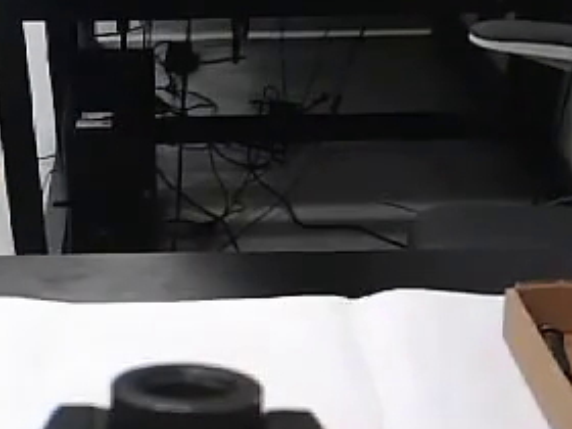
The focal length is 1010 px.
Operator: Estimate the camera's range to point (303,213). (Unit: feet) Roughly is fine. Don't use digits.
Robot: Seven feet.
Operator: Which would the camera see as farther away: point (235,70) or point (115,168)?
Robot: Point (235,70).
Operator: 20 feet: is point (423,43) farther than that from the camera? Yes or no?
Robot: No.
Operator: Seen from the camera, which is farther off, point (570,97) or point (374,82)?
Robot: Point (374,82).
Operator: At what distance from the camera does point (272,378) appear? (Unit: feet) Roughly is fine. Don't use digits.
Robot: Two feet.
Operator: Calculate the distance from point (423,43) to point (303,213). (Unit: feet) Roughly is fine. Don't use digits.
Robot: Three feet.
